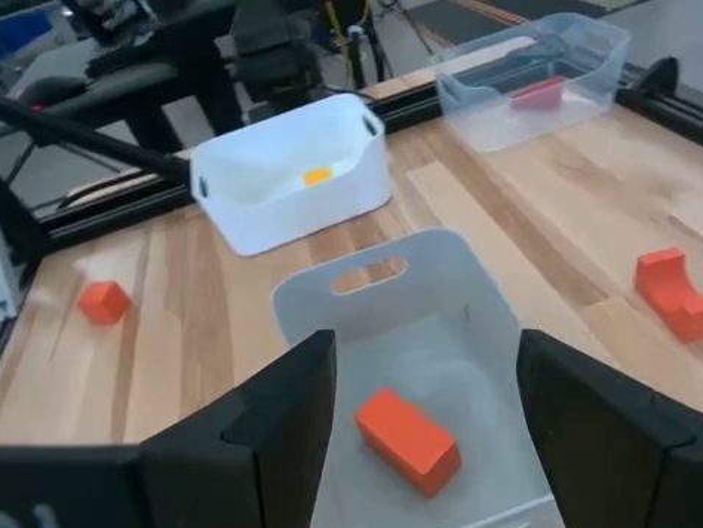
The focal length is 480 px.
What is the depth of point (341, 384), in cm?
35.3
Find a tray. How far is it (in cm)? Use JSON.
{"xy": [392, 298], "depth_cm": 36.2}
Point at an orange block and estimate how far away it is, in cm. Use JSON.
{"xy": [407, 436], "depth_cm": 27.8}
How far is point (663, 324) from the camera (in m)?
0.334
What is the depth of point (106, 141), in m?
0.541
